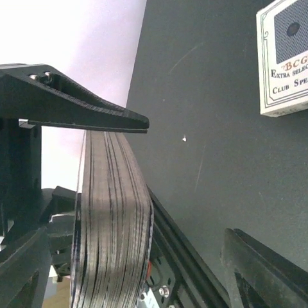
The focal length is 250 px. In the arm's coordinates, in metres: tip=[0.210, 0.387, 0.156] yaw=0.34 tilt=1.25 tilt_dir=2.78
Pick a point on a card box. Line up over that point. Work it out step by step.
Card box: pixel (301, 58)
Going straight down, the gripper lands at: (136, 242)
Error right in the image ≈ -0.006 m, ignoring height (the point only appears right of the landing spot because of the viewpoint)
Error up in the image ≈ 0.114 m
Image right, in the arm's axes = (cos(yaw), sin(yaw)) = (cos(0.34), sin(0.34)) = (0.943, 0.333)
Image up, in the arm's axes = (-sin(yaw), cos(yaw)) = (-0.333, 0.943)
Move = error right × image right + error up × image up = -0.006 × (0.943, 0.333) + 0.114 × (-0.333, 0.943) = (-0.044, 0.106) m
Target = tip + move = (0.210, 0.387) + (-0.044, 0.106) = (0.166, 0.493) m
Length of the move = √((-0.044)² + 0.106²) = 0.115 m
Lined up before the move (within 0.02 m)? 0.115 ≥ 0.02, so no
